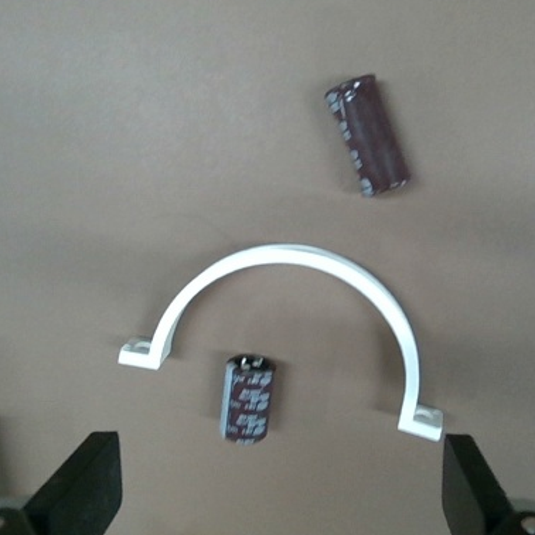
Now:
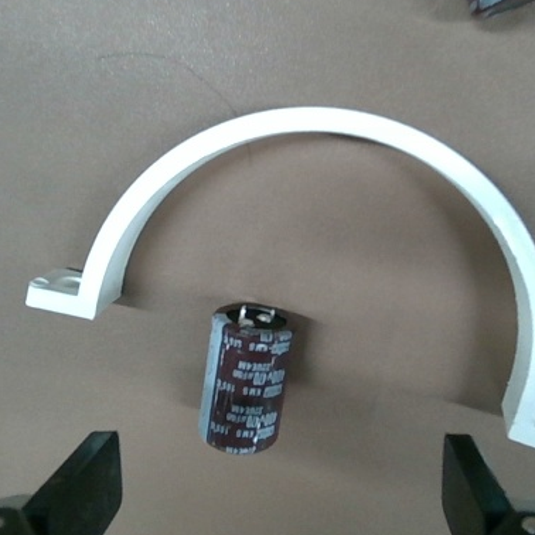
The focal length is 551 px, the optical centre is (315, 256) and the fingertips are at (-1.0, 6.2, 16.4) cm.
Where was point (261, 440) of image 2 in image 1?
[257, 435]
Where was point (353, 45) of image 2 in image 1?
[300, 207]
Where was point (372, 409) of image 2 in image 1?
[324, 415]
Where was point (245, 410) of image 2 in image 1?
[247, 417]
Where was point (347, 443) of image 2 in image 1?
[310, 436]
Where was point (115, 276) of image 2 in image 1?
[168, 342]
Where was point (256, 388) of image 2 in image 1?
[253, 404]
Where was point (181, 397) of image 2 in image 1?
[209, 412]
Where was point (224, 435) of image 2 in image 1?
[235, 433]
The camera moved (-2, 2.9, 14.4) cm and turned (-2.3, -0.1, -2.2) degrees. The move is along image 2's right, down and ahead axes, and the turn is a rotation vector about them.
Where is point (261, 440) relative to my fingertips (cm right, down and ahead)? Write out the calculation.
Same point in image 1: (257, 435)
Lens distortion: small
With the camera's turn undone = (257, 435) rotated by (2.3, 0.1, 2.2) degrees = (252, 409)
Disparity in y = 409 − 440 = -31 px
Pixels from centre = 409 − 256 = 153 px
Depth = (focal length × move down − pixels from centre × move ahead) / disparity = (551 × 2.9 − 153 × 14.4) / (-31) = (1597.9 − 2203.2) / (-31) = -605.3 / (-31) = 19.5 cm
Right of the camera = (x − centre x) × depth / focal length = (261 − 315) × 19.5 / 551 = -1.9 cm
Down from the camera = (y − centre y) × depth / focal length = (440 − 256) × 19.5 / 551 = 6.5 cm
Offset = (right, down, depth) − fingertips = (-1.9, 6.5, 19.5) − (-1.0, 6.2, 16.4) = (-0.9, 0.3, 3.1) cm
Would the fingertips close on that exact spot? no
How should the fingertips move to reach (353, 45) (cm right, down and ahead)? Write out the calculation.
Same point in image 1: (300, 207)
Lens distortion: small
With the camera's turn undone = (300, 207) rotated by (2.3, 0.1, 2.2) degrees = (303, 184)
Disparity in y = 184 − 45 = 139 px
Pixels from centre = 184 − 256 = -72 px
Depth = (focal length × move down − pixels from centre × move ahead) / disparity = (551 × 2.9 − (-72) × 14.4) / 139 = (1597.9 − (-1036.8)) / 139 = 2634.7 / 139 = 19.0 cm
Right of the camera = (x − centre x) × depth / focal length = (353 − 315) × 19.0 / 551 = 1.3 cm
Down from the camera = (y − centre y) × depth / focal length = (45 − 256) × 19.0 / 551 = -7.3 cm
Offset = (right, down, depth) − fingertips = (1.3, -7.3, 19.0) − (-1.0, 6.2, 16.4) = (2.3, -13.5, 2.6) cm
Would the fingertips close on that exact spot? no
